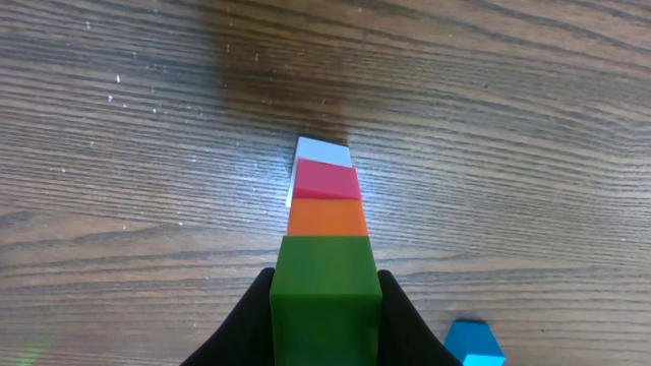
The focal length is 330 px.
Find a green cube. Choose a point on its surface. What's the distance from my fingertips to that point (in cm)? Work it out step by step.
Where the fingertips would meet: at (324, 288), depth ≈ 9.9 cm
Green cube: at (327, 293), depth ≈ 8.4 cm
Forward = object depth − fingertip depth = 8.4 − 9.9 = -1.5 cm
Right of the fingertips ≈ 0.0 cm
Down from the fingertips ≈ -0.4 cm
Total distance = √(forward² + right² + down²) = √((-1.5)² + 0.0² + (-0.4)²) = 1.6 cm
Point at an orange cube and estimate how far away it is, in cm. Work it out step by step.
Location: (321, 218)
Opposite edges: (290, 217), (363, 217)
Span in the image = 363 − 290 = 73 px
Actual span ≈ 2.5 cm
Distance = focal length × actual span / span in the image = 330 × 2.5 / 73 = 11.3 cm
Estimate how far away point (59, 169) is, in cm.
17.2
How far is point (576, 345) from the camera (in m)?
0.243
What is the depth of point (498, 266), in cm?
20.7
